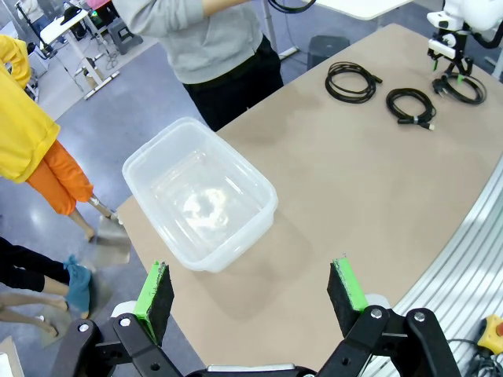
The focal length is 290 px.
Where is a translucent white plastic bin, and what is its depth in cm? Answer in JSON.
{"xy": [210, 204], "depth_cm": 63.7}
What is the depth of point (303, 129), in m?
0.699
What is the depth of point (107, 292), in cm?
157.9
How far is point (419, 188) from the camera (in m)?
0.554
